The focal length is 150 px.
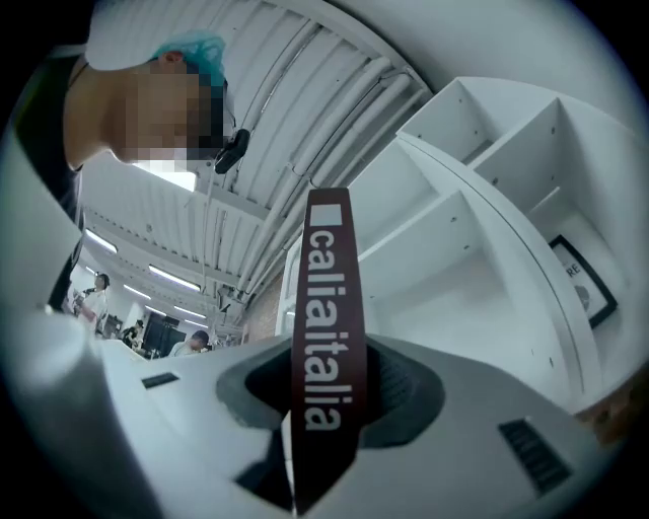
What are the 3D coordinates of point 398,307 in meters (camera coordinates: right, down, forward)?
(0.224, 0.156, 0.445)

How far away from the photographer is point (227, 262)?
244.2 cm

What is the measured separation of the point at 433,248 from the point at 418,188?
1.050ft

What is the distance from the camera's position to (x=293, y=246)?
29.05 inches

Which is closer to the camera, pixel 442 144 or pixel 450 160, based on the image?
pixel 450 160

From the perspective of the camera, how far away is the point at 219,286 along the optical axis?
121.30 inches

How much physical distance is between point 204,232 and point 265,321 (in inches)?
58.14

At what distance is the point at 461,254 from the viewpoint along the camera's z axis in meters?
0.309

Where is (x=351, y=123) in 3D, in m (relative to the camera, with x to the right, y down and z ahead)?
(0.163, -0.900, 0.817)

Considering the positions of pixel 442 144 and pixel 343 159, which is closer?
pixel 442 144

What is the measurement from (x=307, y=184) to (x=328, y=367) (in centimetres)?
129.3

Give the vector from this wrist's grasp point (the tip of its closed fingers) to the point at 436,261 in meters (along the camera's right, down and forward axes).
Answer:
(0.275, -0.046, 0.222)

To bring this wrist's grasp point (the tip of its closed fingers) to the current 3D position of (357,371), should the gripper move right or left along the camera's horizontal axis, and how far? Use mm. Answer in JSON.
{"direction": "right", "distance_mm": 22}

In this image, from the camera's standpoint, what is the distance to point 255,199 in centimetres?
158.1

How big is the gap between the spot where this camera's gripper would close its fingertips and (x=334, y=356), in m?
0.039

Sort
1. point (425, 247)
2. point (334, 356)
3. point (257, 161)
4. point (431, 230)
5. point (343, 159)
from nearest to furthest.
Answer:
point (334, 356), point (431, 230), point (425, 247), point (343, 159), point (257, 161)

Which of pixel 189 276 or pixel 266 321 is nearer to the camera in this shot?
pixel 266 321

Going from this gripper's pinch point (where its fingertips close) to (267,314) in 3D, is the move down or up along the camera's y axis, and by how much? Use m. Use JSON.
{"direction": "down", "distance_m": 0.677}

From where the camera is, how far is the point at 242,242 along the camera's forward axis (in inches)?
82.17

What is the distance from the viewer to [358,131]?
78.4 cm

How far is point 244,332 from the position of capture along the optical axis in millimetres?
2420

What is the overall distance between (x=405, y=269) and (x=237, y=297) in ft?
10.164

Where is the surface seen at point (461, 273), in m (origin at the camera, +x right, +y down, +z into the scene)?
(0.350, 0.039, 0.320)

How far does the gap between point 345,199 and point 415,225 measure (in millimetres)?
200

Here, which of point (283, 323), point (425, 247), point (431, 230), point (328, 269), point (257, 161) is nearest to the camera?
point (328, 269)

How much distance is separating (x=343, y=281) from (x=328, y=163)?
3.626ft

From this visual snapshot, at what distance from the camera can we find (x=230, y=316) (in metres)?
3.359
